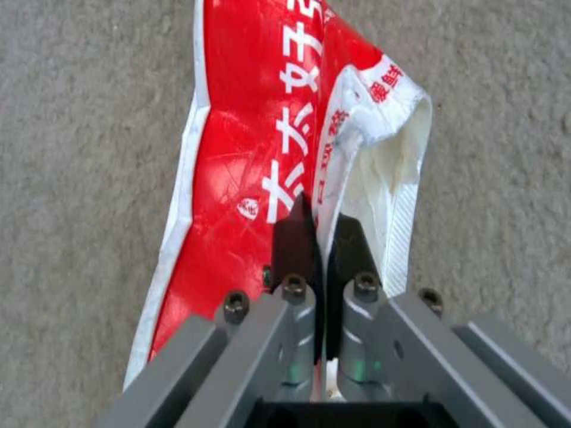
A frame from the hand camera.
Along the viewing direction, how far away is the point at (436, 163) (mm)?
Looks like 125 mm.
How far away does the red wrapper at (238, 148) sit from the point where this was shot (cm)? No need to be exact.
Somewhere near 13 cm.
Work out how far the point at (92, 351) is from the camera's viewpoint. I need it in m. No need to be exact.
I'd estimate 0.14 m.
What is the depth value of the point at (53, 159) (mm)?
It's roughly 143 mm from the lens.
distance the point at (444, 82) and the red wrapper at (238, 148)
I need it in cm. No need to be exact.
It comes to 9 cm.
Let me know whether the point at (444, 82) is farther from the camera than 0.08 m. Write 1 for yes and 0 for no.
1
